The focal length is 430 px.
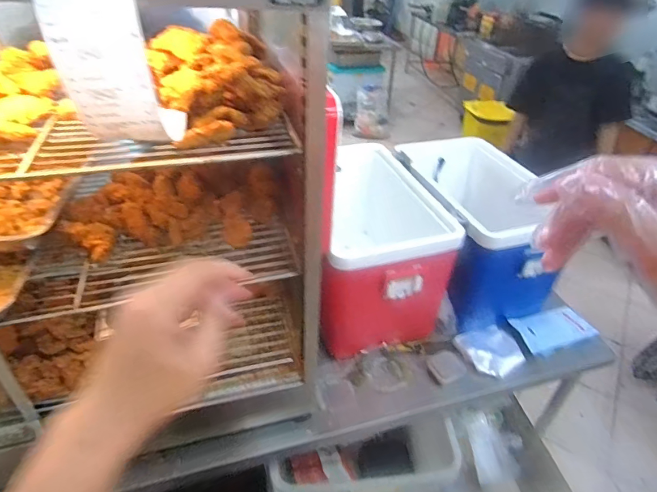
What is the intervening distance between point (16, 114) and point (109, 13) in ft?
1.315

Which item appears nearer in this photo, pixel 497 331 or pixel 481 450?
pixel 497 331

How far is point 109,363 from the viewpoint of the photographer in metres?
0.325

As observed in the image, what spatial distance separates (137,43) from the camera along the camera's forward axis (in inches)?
15.93

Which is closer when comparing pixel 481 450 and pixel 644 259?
pixel 644 259

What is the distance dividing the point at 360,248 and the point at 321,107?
2.760ft

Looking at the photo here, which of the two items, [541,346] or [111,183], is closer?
[111,183]

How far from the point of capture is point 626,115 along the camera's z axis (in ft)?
5.760

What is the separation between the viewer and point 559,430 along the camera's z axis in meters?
1.771

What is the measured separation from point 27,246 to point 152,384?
529 mm

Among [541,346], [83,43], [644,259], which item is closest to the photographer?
[644,259]

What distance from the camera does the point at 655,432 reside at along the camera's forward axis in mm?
1747

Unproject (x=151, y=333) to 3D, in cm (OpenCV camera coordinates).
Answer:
(-12.4, 6.2, 31.3)

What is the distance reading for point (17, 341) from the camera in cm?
77.8

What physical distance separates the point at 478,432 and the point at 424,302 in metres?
0.613

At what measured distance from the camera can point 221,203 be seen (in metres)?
0.877

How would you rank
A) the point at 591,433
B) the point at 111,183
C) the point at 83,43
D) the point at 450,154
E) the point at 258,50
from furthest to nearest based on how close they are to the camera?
the point at 591,433 → the point at 450,154 → the point at 111,183 → the point at 258,50 → the point at 83,43

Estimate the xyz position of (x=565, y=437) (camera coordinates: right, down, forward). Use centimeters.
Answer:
(99.3, 80.0, 175.6)

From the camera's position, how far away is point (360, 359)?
40.73 inches

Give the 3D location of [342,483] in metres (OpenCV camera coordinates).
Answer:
(0.047, 0.726, 1.325)

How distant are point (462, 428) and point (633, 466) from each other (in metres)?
0.870

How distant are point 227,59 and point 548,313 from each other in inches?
39.94

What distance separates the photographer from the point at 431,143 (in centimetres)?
129.8
